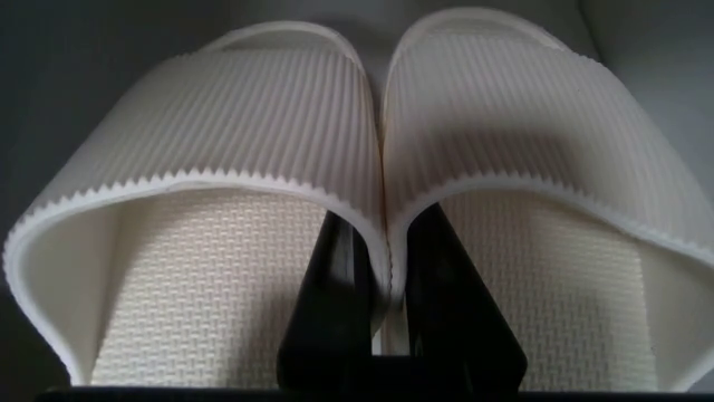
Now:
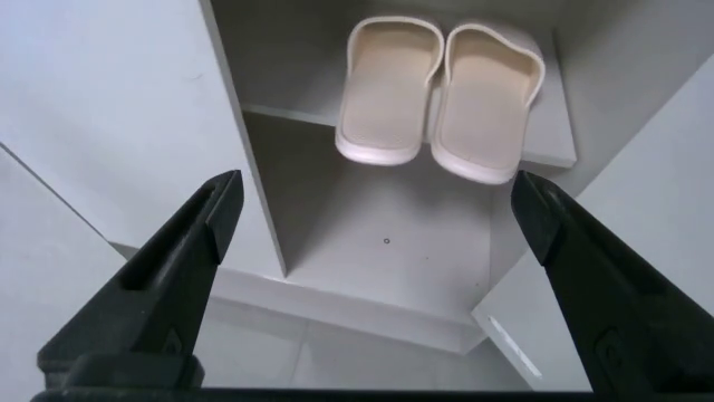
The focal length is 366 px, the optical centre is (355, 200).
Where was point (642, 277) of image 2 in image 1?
on the gripper
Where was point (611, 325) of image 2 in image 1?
on the gripper
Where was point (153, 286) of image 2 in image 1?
on the gripper
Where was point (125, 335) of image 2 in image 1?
on the gripper
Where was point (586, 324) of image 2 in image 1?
on the gripper
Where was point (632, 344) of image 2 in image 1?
on the gripper
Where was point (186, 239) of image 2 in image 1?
on the gripper
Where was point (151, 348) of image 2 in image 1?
on the gripper
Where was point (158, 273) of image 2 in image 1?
on the gripper
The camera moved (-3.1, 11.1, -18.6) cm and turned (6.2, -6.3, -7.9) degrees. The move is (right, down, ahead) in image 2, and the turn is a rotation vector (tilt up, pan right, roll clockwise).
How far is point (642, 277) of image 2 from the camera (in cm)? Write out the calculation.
Match in image 1: it moves with the camera, so can't triangulate
Depth by eye ≈ 7.9 cm
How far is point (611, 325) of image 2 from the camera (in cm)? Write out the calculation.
Match in image 1: it moves with the camera, so can't triangulate
Depth by eye ≈ 7.8 cm
